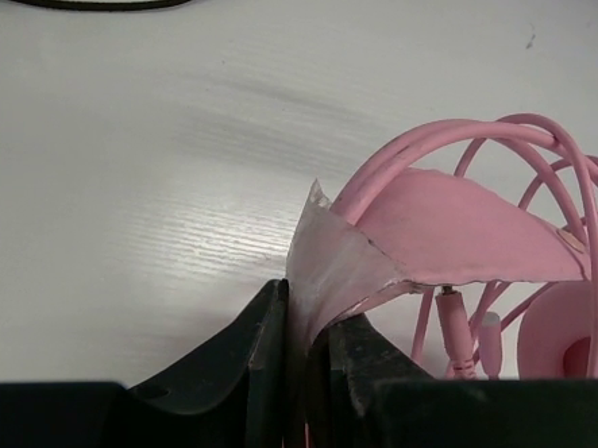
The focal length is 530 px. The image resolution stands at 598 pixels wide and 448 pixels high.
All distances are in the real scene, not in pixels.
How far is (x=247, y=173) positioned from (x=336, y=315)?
0.631 ft

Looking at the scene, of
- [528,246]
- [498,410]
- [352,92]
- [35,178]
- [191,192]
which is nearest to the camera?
[498,410]

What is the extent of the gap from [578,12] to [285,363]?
460mm

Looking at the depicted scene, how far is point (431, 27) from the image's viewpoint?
37.4 centimetres

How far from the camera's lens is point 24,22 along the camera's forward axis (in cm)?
27.3

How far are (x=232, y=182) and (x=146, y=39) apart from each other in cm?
9.1

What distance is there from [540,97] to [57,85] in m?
0.334

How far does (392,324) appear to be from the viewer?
30.4 centimetres

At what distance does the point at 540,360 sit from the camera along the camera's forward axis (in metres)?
0.229

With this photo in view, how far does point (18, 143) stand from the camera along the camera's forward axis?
257 millimetres

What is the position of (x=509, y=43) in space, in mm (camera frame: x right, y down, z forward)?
(163, -139, 400)

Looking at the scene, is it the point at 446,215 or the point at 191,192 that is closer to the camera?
the point at 446,215

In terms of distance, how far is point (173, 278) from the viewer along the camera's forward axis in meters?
0.267

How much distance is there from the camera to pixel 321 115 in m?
0.322

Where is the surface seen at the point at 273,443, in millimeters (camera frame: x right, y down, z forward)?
(-5, 43, 104)

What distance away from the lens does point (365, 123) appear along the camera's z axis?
33.2 centimetres

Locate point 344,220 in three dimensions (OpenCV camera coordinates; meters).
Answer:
(0.012, -0.001, 0.134)

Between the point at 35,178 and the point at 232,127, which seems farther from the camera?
the point at 232,127

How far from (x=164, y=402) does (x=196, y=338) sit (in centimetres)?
20.0

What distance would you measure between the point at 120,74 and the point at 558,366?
257 mm

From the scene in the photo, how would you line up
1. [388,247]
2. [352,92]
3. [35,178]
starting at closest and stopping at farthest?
[388,247]
[35,178]
[352,92]

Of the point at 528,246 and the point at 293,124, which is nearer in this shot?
the point at 528,246

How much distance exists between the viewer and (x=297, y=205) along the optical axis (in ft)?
0.988
